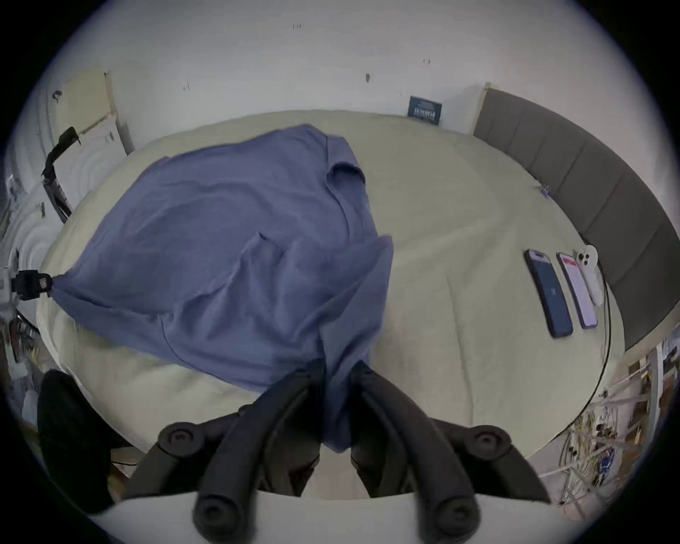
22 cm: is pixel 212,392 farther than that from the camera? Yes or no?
no
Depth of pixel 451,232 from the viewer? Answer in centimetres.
The camera is separated from pixel 451,232 by 24.5 cm.
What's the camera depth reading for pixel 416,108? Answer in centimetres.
Pixel 416,108 lies at roughly 74.5 cm from the camera.
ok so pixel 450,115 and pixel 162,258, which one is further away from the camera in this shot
Of pixel 450,115 and pixel 162,258, the one sitting further away is pixel 450,115.
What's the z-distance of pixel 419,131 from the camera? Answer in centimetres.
Looking through the camera, pixel 419,131 is about 54.9 cm away.
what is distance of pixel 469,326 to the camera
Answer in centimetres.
Relative to the camera, pixel 469,326 sits at a depth of 17.4 cm.
